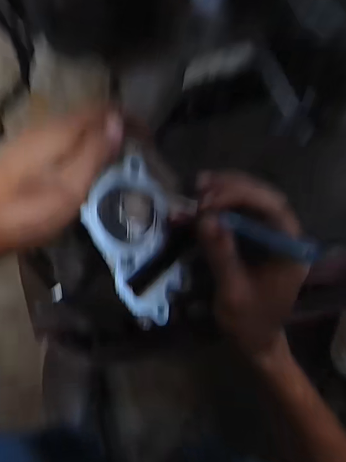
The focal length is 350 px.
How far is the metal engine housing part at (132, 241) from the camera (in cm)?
25.5
